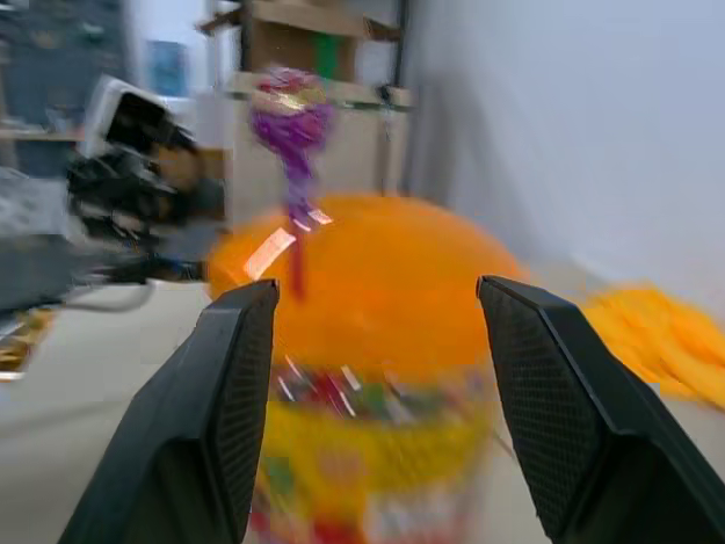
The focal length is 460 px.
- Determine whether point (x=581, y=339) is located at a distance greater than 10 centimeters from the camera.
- No.
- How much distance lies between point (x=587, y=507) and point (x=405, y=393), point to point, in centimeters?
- They're about 12 centimeters apart.
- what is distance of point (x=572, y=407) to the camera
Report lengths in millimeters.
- Estimated at 63 millimeters.
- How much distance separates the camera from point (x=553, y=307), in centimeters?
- I'd estimate 8 centimeters.
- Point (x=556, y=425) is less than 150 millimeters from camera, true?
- Yes.
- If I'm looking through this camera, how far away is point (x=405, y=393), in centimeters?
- Point (x=405, y=393) sits about 18 centimeters away.
